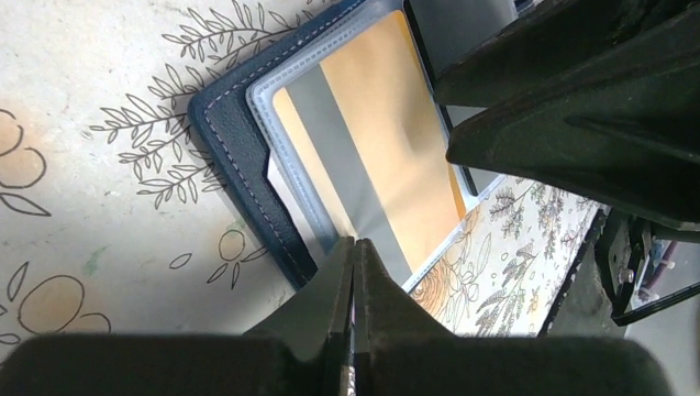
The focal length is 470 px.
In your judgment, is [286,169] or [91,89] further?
[286,169]

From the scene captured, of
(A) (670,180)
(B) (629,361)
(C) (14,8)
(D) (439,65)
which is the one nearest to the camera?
(B) (629,361)

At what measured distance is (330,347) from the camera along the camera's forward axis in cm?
7.0

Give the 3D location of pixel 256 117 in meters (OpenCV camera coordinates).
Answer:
(-0.024, -0.021, 0.122)

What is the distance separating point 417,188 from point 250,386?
14.0 centimetres

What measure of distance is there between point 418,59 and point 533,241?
0.476 ft

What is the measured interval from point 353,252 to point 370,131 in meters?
0.04

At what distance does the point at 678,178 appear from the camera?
5.62 inches

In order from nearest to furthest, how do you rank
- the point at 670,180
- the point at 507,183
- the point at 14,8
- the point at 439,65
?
the point at 14,8
the point at 670,180
the point at 439,65
the point at 507,183

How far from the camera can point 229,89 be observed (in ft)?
0.39

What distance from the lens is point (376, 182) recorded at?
15.3 cm

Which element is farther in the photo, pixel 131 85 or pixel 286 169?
pixel 286 169

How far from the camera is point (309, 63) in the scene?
5.14 inches

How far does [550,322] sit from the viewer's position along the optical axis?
0.28m

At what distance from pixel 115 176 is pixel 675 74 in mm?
142

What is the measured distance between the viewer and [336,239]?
0.14 meters

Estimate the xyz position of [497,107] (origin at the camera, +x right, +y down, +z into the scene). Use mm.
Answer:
(44, -27, 139)

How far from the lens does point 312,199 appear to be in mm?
137

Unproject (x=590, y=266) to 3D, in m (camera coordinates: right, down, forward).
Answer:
(0.168, 0.048, 0.325)

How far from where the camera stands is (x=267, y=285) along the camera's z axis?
139 mm

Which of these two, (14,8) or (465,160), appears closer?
(14,8)

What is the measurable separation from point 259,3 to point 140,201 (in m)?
0.06

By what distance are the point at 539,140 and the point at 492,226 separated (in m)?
0.10
